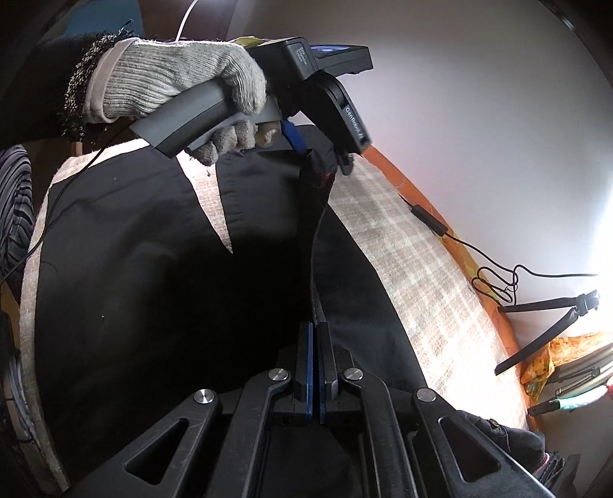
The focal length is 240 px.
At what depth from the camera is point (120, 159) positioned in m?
0.23

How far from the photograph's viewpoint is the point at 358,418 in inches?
2.58

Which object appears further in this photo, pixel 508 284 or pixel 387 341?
pixel 508 284

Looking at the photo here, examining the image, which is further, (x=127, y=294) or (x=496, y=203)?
(x=496, y=203)

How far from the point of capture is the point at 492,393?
214 mm

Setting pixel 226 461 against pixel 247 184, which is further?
pixel 247 184

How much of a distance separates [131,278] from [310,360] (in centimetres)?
16.1

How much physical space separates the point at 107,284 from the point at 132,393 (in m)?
0.09

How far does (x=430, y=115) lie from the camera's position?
0.34 metres

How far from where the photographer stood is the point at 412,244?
302 millimetres

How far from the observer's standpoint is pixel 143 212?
194mm

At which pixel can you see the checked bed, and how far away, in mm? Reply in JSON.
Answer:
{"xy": [421, 260], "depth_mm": 290}

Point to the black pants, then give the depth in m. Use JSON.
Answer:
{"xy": [153, 268], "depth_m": 0.169}

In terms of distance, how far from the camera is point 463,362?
0.732ft

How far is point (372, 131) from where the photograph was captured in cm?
46.0

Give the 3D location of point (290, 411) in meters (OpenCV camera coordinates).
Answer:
(-0.005, 0.045, 0.066)

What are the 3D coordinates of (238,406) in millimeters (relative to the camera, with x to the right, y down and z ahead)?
(-21, 42, 62)

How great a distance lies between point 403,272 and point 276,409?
23.3 centimetres
